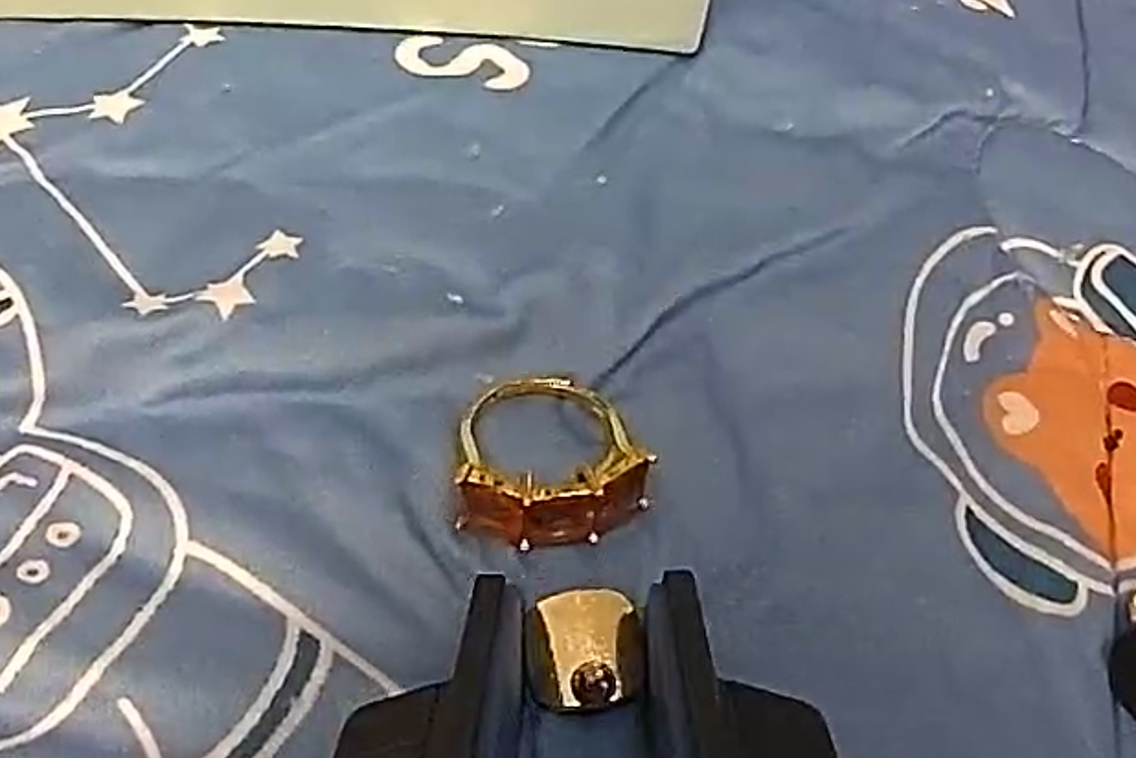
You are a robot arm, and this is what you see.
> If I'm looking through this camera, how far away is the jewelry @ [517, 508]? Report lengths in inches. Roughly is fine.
It's roughly 5 inches from the lens.
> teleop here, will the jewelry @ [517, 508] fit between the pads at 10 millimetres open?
no
